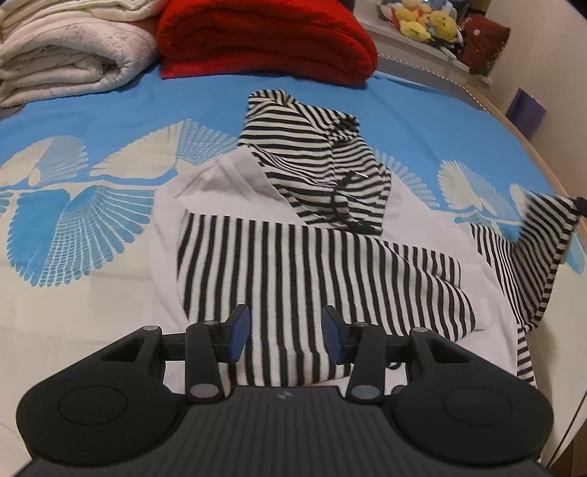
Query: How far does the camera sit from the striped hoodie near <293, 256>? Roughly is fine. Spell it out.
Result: Thirty-two centimetres
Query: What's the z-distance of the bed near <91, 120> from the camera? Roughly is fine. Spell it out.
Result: Forty-one centimetres
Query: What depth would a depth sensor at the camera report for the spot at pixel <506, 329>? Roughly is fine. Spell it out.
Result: Thirty-one centimetres
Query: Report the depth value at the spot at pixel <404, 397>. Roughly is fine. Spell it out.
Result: Five centimetres
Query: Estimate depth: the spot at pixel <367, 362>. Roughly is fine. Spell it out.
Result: Seven centimetres
